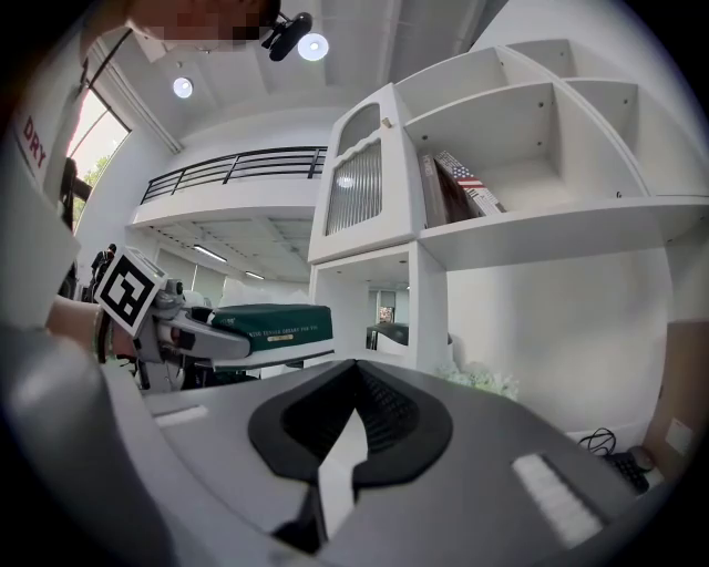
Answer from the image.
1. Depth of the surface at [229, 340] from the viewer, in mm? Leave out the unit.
144
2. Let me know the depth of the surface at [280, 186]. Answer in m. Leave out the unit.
1.975
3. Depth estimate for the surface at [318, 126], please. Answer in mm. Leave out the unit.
2378
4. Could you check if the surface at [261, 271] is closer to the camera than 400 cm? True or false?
False
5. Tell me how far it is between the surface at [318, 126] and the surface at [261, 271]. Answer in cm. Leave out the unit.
459.1
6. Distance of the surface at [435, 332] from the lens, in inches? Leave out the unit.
11.5
